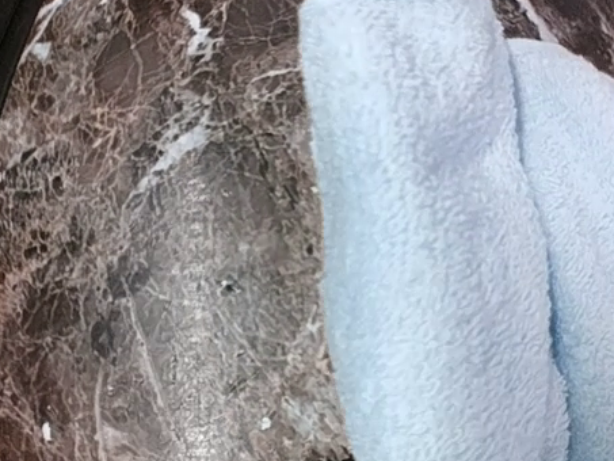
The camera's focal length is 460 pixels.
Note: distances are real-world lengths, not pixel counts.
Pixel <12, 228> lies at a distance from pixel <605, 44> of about 21 cm.
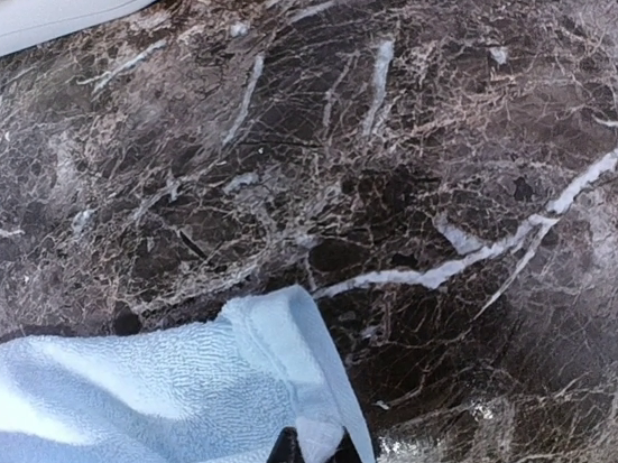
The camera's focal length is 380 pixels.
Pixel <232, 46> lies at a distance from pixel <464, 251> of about 13 cm.
